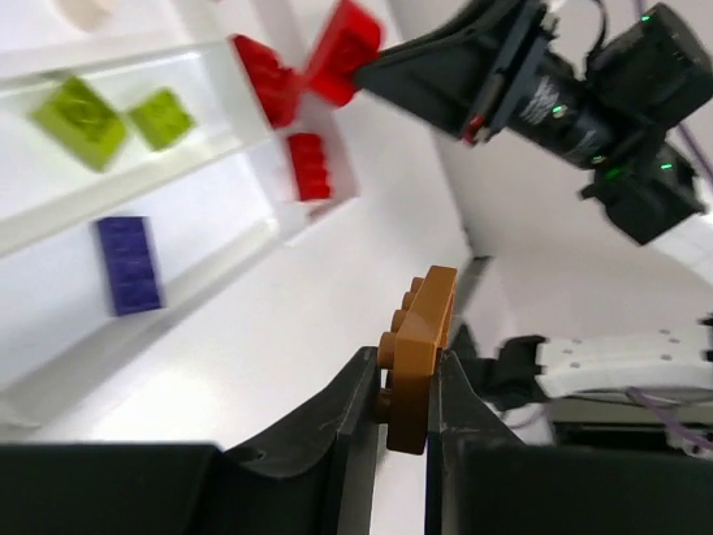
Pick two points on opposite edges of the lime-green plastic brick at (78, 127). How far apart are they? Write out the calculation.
True span ≈ 3.7 cm
Edges: (63, 146), (103, 99)
Apparent span = sqrt((103 - 63)^2 + (146 - 99)^2) = 62 px
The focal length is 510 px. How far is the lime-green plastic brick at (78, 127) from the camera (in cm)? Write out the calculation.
Distance from the camera = focal length * true span / apparent span = 510 * 3.7 / 62 = 30.4 cm
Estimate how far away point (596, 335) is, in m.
0.937
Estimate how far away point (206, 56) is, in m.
0.401
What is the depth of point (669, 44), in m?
0.323
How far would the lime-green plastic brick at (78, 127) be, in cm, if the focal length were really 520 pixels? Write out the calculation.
Distance from the camera = focal length * true span / apparent span = 520 * 3.7 / 62 = 31.0 cm
